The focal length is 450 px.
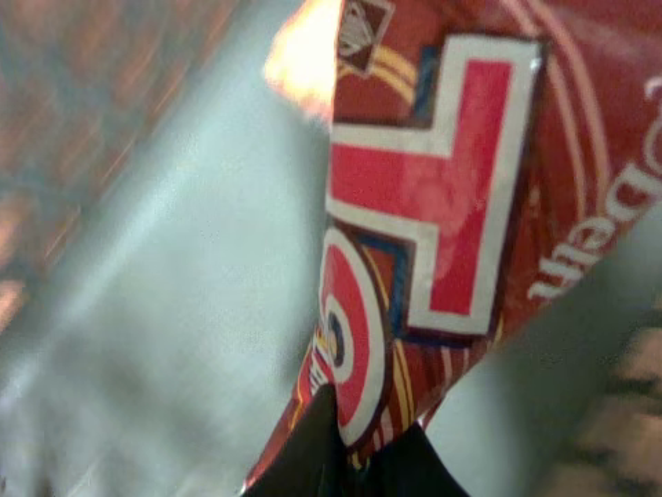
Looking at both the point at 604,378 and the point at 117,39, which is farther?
the point at 604,378

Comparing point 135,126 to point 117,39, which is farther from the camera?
point 135,126

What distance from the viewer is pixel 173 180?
0.611ft

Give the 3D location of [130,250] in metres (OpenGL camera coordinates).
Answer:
(-0.082, -0.001, -0.189)

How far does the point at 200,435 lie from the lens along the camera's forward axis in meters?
0.193

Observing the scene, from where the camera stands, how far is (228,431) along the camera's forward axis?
0.631ft

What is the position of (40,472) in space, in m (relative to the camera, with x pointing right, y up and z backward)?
(-0.121, -0.094, -0.192)

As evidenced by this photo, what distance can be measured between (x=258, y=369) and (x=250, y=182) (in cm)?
7.8

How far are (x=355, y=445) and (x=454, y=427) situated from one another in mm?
139

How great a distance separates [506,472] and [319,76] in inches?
7.27

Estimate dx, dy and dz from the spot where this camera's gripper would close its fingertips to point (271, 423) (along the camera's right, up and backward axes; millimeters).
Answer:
(-30, -40, -97)

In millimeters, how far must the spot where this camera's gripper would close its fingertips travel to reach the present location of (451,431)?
113

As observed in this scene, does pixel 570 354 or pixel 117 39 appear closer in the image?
pixel 117 39

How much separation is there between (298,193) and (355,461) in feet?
0.435

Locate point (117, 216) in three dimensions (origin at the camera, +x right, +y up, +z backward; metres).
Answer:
(-0.086, 0.013, -0.187)

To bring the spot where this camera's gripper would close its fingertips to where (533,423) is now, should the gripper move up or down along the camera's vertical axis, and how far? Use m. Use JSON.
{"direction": "down", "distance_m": 0.041}

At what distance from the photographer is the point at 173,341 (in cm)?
19.1

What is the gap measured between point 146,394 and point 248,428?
4.5 cm

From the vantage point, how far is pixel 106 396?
192mm

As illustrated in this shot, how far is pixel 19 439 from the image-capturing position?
0.192 m

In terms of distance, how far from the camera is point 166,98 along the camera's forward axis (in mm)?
178

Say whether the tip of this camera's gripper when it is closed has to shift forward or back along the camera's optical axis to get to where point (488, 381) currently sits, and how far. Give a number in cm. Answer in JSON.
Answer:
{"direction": "forward", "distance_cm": 9.1}

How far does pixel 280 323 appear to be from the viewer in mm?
190

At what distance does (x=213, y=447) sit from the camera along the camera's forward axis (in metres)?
0.193

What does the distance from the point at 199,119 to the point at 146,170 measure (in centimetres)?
3.0
